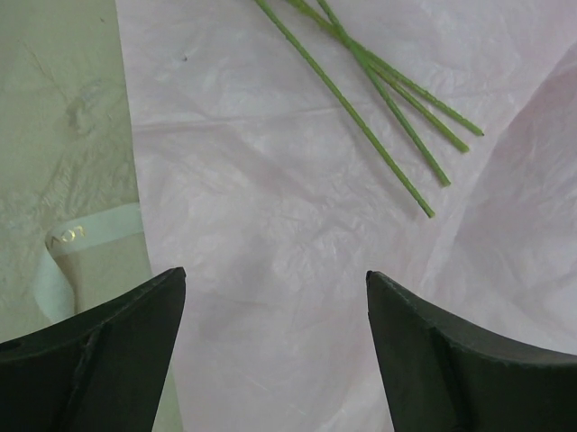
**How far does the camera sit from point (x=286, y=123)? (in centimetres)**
29.0 centimetres

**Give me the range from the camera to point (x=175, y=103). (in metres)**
0.281 metres

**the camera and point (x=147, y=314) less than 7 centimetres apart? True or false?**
false

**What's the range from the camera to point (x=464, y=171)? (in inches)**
12.0 inches

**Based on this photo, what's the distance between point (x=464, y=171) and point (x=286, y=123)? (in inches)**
6.3 inches

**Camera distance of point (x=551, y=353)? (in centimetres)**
7.0 centimetres

